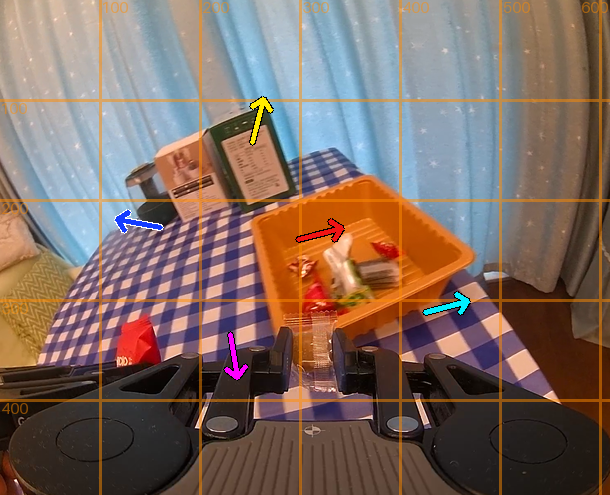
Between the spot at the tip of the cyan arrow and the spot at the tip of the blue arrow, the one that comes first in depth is the spot at the tip of the cyan arrow.
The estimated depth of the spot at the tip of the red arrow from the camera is 49.8 centimetres.
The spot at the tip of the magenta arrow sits 7.6 centimetres from the camera.
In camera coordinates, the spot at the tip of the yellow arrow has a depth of 85.6 centimetres.
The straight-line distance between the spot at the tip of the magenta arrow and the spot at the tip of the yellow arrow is 92.5 centimetres.
